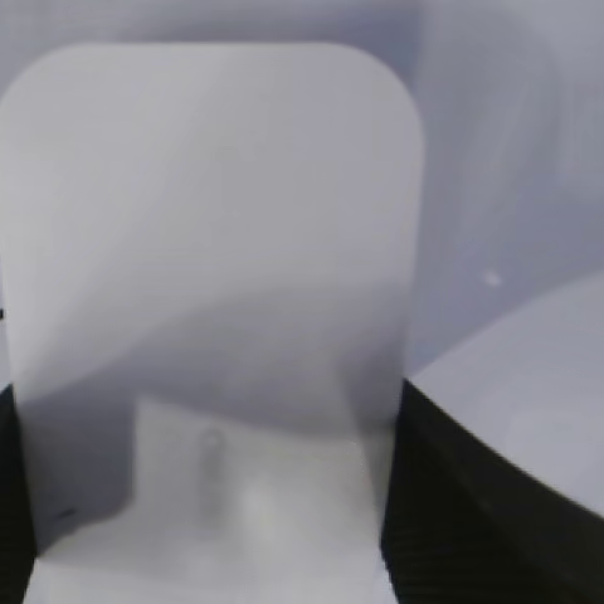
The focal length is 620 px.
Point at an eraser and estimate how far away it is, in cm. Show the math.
Location: (205, 252)
Edges: (6, 324), (407, 324)
Span in the image = 407 - 6 = 401 px
Real span: about 5.9 cm
Distance from the camera = focal length * real span / span in the image = 620 * 5.9 / 401 = 9.1 cm
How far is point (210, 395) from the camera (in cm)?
9.4
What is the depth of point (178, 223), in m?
0.086
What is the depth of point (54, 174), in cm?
8.4
